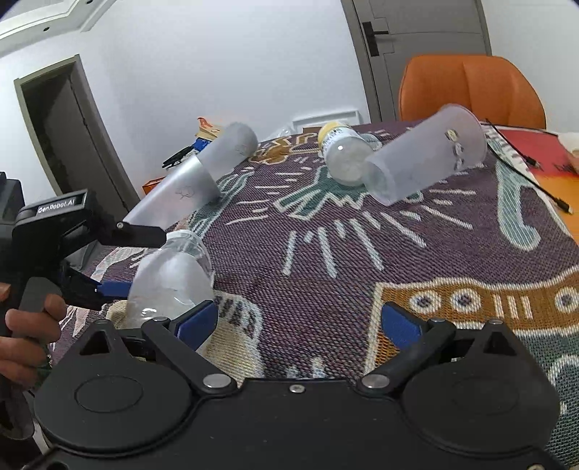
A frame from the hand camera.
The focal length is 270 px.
(1) how far away is the spot at (438, 236) from the spot at (148, 34)
(Unit: m) Roughly is fine.
Solution: 2.5 m.
(2) How far away from the viewer does the spot at (223, 43) sit (m)? Roughly is fine.
Solution: 1.5 m.
(3) Give the depth of the spot at (206, 163) relative to the camera. (Unit: m) Roughly is fine.
Solution: 0.5 m.
(4) Identify the one closer to the camera: the spot at (148, 34) or the spot at (151, 137).
Solution: The spot at (148, 34).
(5) I'd like the distance from the camera to the spot at (438, 236). (Unit: m) Roughly is fine.
Solution: 0.2 m.
(6) Estimate the real-world distance between the spot at (223, 43) and the spot at (151, 137). (Unit: m) Roughly is fine.
Solution: 1.1 m.
(7) I'm trying to figure out how much farther back the spot at (93, 157) is than the spot at (422, 219). Any idea (m)? Roughly is fine.
Solution: 1.9 m.
(8) Tell me how far it is between the spot at (206, 163) and the spot at (422, 219). (Unit: m) Roughly is fine.
Solution: 0.4 m.
